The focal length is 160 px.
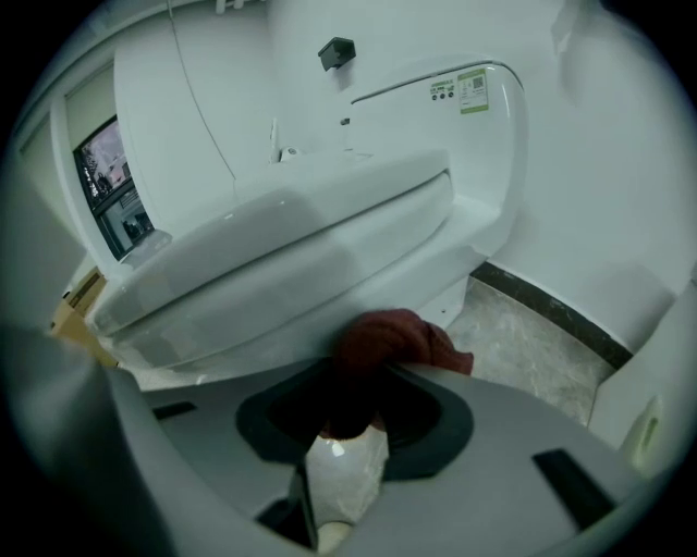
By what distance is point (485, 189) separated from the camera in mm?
178

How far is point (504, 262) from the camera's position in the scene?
477 mm

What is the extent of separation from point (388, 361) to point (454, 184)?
0.275 meters

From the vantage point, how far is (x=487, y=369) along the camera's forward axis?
35.1 cm

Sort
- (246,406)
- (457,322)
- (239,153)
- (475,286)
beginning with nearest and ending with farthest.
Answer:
(246,406)
(457,322)
(475,286)
(239,153)

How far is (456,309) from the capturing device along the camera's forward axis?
19.62 inches

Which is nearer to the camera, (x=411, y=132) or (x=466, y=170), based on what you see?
(x=466, y=170)

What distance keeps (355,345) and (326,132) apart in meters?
1.266

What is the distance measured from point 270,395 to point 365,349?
5.5cm

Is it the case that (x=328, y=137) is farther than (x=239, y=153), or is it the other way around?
(x=239, y=153)

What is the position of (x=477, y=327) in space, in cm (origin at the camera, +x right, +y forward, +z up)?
(40.8, 45.4, -16.7)

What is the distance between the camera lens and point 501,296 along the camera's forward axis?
51.1 cm

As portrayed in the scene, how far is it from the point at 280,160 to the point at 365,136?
29.73 inches

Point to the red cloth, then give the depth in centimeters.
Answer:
(394, 341), 9.2 centimeters

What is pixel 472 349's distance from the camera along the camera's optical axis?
1.343 ft

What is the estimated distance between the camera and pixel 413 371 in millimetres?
74

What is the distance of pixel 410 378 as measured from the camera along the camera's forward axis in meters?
0.069

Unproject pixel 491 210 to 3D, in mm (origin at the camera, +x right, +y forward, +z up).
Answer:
(185, 172, 91)
